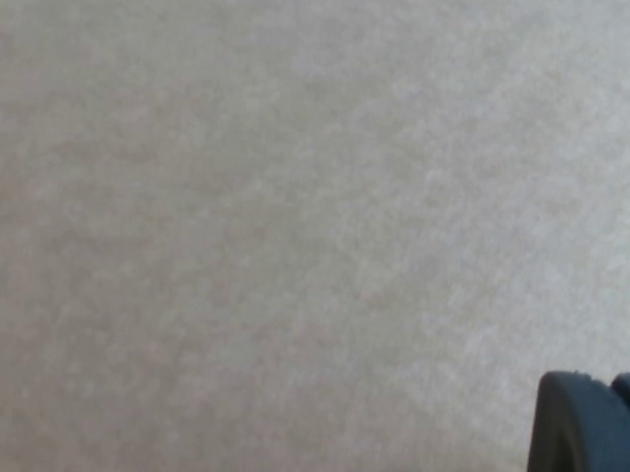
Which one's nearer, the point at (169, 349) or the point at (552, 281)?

point at (169, 349)

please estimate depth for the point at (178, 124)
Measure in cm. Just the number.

20.8

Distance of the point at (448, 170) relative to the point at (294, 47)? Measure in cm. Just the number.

5.9

